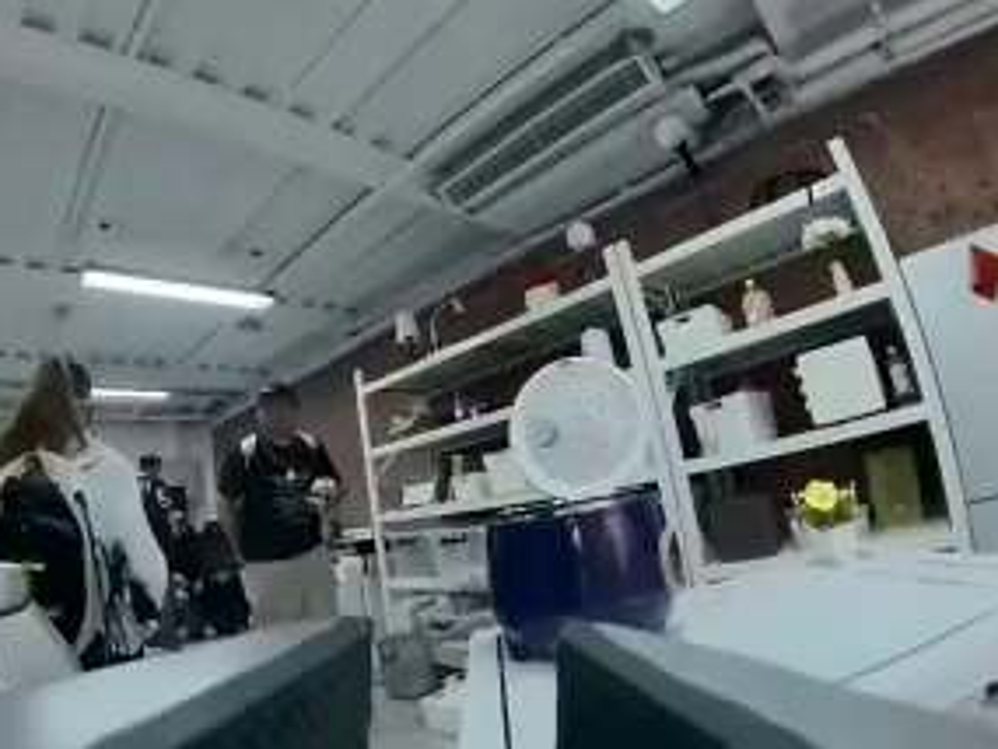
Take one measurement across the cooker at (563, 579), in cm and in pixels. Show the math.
Physical span ~ 24.1 cm
Opposite edges: (492, 591), (665, 563)
Apparent span = sqrt((665 - 492)**2 + (591 - 563)**2) = 175 px
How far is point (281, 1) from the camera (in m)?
1.646
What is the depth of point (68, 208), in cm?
241.3
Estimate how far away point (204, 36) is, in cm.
170.3
